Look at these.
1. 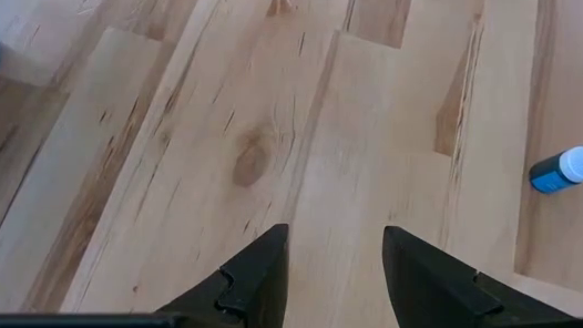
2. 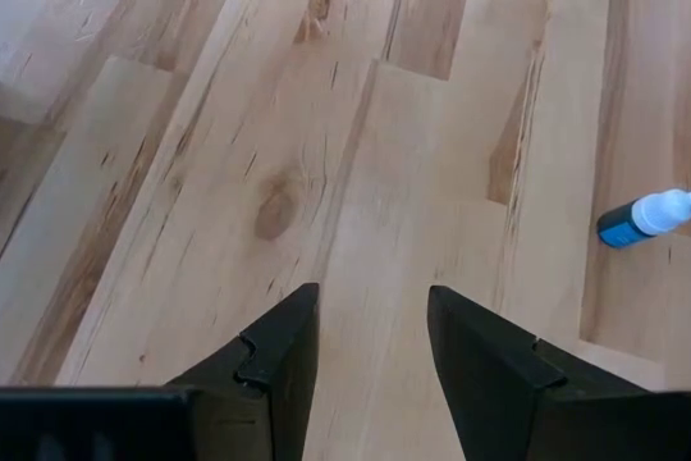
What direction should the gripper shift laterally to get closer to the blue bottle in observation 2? right
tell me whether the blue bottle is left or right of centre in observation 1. right
